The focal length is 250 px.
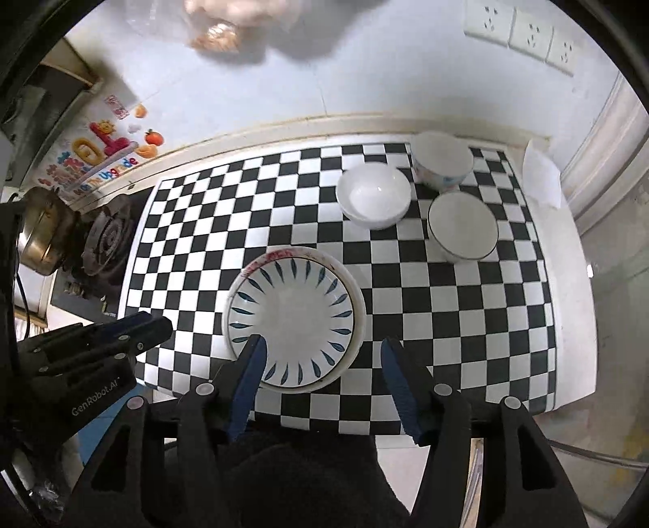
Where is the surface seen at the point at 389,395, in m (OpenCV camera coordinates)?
(0.086, 0.159, 0.295)

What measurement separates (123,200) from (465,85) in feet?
2.645

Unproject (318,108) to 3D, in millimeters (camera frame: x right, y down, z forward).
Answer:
(-11, -320, 407)

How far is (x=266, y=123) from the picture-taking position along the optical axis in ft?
1.453

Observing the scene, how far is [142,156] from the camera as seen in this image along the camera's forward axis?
19.47 inches

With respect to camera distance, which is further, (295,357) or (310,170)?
(310,170)

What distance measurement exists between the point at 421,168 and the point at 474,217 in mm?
112

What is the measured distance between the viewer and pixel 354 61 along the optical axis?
298mm

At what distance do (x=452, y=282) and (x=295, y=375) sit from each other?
253 millimetres

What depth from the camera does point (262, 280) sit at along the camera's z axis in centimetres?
34.5

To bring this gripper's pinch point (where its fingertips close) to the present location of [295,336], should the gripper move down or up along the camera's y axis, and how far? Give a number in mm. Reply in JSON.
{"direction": "down", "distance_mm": 46}

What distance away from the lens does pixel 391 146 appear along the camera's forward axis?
0.425 meters

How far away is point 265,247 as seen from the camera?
400 millimetres

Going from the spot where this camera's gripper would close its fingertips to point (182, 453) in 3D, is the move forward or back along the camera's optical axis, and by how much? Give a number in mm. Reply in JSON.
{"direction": "back", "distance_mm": 82}

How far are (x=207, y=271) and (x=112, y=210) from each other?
0.422 m

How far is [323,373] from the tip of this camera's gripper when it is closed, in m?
0.185

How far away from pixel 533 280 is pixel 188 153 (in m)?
0.760

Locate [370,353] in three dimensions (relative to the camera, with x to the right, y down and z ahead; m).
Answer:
(0.063, 0.104, 0.320)

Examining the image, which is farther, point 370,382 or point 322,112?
point 322,112

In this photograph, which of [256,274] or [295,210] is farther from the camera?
[295,210]

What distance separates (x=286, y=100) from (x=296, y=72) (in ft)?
0.227

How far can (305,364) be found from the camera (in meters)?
0.306

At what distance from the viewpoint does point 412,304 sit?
0.332 m

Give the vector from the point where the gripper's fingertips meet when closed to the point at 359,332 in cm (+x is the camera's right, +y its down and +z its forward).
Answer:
(4.2, 3.4, 17.0)

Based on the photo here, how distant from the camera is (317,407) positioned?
30.6 centimetres
